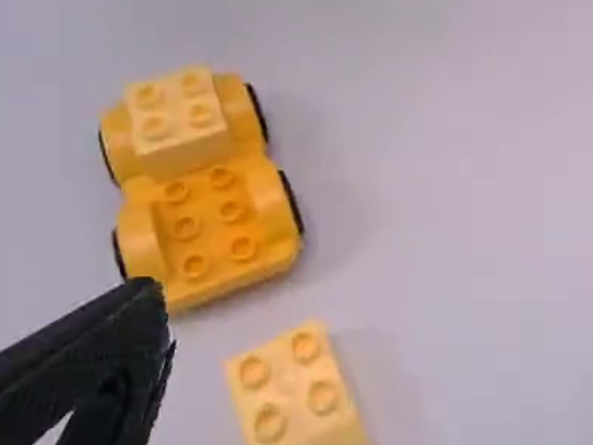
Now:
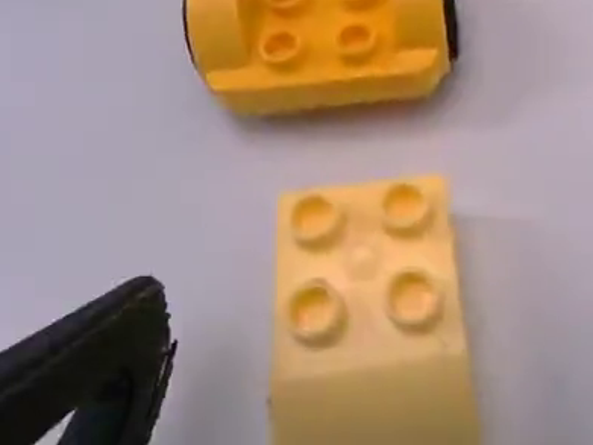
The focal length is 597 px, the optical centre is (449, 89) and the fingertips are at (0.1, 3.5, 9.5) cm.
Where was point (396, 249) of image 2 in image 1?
[306, 371]
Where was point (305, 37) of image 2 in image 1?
[208, 254]
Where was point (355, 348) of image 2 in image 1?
[297, 434]
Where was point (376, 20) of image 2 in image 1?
[251, 230]
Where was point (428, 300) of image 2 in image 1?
[331, 394]
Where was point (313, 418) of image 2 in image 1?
out of view
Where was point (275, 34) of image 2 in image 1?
[188, 257]
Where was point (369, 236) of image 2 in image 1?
[288, 369]
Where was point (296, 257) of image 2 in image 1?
[247, 396]
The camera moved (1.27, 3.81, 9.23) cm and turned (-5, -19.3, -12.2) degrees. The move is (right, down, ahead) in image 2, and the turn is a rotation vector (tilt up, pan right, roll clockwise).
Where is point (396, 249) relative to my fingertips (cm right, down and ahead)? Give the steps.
Same point in image 1: (306, 371)
Lens distortion: small
Without the rotation = (306, 371) rotated by (5, 19.3, 12.2) degrees = (463, 288)
Parallax in x = 463 − 396 = 67 px
Pixels from centre = 463 − 449 = 14 px
Depth = (focal length × move right − pixels from centre × move ahead) ÷ parallax = (597 × 1.27 − 14 × 9.23) ÷ 67 = (758.19 − 129.22) ÷ 67 = 628.97 ÷ 67 = 9.4 cm
Right of the camera = (x − centre x) × depth ÷ focal length = (396 − 449) × 9.4 ÷ 597 = -0.8 cm
Down from the camera = (y − centre y) × depth ÷ focal length = (249 − 89) × 9.4 ÷ 597 = 2.5 cm
Offset = (right, down, depth) − fingertips = (-0.8, 2.5, 9.4) − (0.1, 3.5, 9.5) = (-0.9, -1.0, -0.1) cm
Between the fingers? yes
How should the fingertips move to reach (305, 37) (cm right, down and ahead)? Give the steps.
Same point in image 1: (208, 254)
Lens distortion: small
Without the rotation = (208, 254) rotated by (5, 19.3, 12.2) degrees = (401, 160)
Parallax in y = 160 − 37 = 123 px
Pixels from centre = 160 − 89 = 71 px
Depth = (focal length × move down − pixels from centre × move ahead) ÷ parallax = (597 × 3.81 − 71 × 9.23) ÷ 123 = (2274.57 − 655.33) ÷ 123 = 1619.24 ÷ 123 = 13.2 cm
Right of the camera = (x − centre x) × depth ÷ focal length = (305 − 449) × 13.2 ÷ 597 = -3.2 cm
Down from the camera = (y − centre y) × depth ÷ focal length = (37 − 89) × 13.2 ÷ 597 = -1.1 cm
Offset = (right, down, depth) − fingertips = (-3.2, -1.1, 13.2) − (0.1, 3.5, 9.5) = (-3.3, -4.6, 3.7) cm
Between the fingers? no
